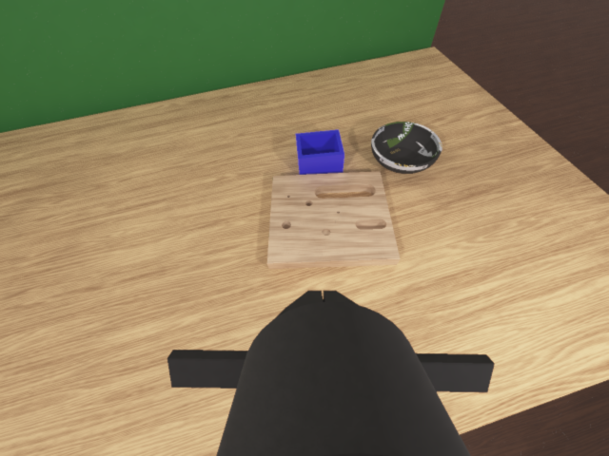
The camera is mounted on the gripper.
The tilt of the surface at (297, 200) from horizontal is 0 degrees.
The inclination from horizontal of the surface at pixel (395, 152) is 1 degree.
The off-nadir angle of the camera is 33 degrees.
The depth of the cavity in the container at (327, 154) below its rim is 0.04 m.
